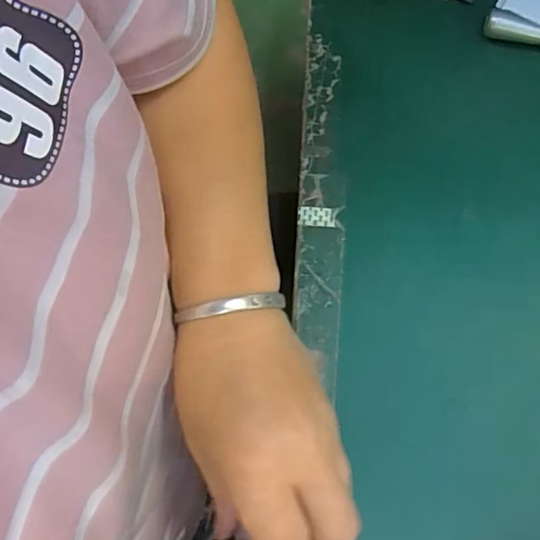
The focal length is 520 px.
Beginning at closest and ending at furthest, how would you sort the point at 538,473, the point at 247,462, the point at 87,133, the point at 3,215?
the point at 3,215 → the point at 87,133 → the point at 247,462 → the point at 538,473

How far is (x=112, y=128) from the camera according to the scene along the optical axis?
0.210 meters

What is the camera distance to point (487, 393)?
300 mm

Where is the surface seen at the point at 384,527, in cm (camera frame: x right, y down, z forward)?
(6.0, 12.4, 28.9)

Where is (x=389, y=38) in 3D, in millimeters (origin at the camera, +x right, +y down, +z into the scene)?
(93, -180, 371)

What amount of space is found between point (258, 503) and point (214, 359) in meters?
0.059

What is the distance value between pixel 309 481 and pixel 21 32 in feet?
0.666

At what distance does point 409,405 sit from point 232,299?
12.1cm

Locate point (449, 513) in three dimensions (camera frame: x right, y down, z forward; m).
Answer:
(0.094, 0.120, 0.289)

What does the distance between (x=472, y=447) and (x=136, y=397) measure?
0.178 metres

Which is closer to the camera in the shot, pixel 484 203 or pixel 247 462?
pixel 247 462

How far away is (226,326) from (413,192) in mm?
161

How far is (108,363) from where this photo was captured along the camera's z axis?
220 millimetres

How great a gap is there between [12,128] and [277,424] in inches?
6.11

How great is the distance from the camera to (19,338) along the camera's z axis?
18.1cm

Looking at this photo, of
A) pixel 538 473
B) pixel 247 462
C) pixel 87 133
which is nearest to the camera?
pixel 87 133

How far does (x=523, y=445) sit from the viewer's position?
0.292m

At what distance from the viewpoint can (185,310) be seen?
10.40 inches

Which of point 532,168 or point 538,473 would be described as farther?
point 532,168

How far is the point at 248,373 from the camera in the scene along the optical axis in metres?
0.250

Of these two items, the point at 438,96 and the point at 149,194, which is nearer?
the point at 149,194

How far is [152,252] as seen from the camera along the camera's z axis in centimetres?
23.7

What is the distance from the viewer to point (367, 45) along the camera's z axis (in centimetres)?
37.1
